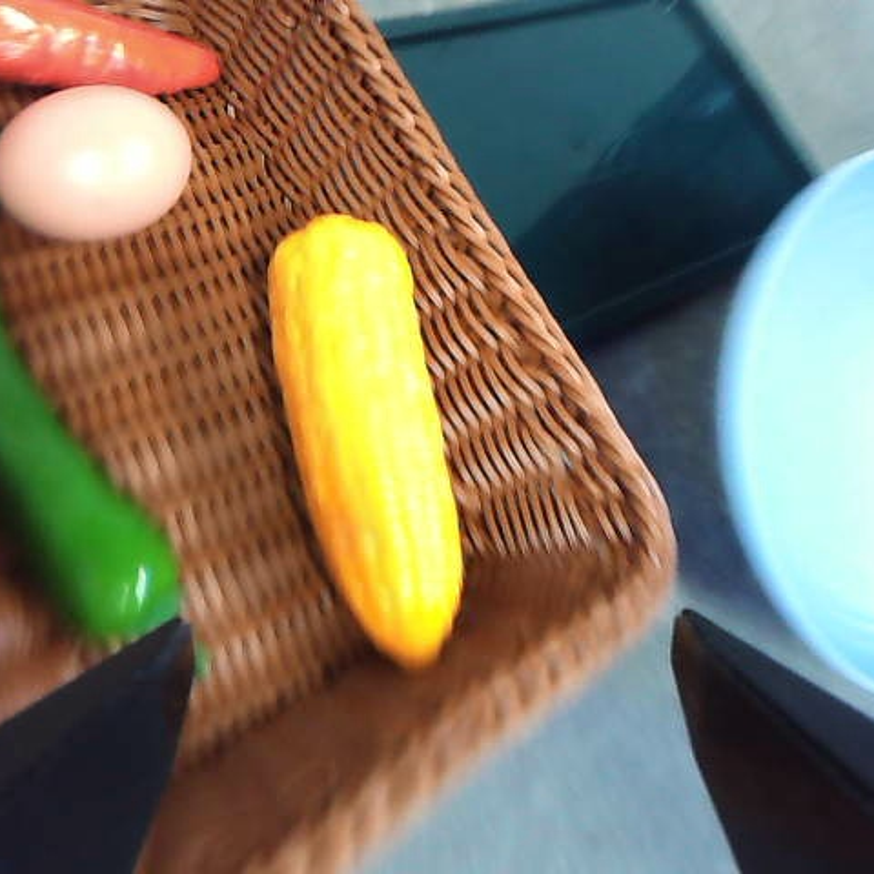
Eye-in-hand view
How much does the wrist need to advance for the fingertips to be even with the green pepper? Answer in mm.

approximately 93 millimetres

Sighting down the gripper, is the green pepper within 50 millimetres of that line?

no

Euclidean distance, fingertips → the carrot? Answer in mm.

approximately 234 millimetres

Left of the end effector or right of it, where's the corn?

left

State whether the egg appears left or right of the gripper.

left

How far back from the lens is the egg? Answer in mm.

approximately 248 millimetres

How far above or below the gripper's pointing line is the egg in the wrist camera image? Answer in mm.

61 millimetres up

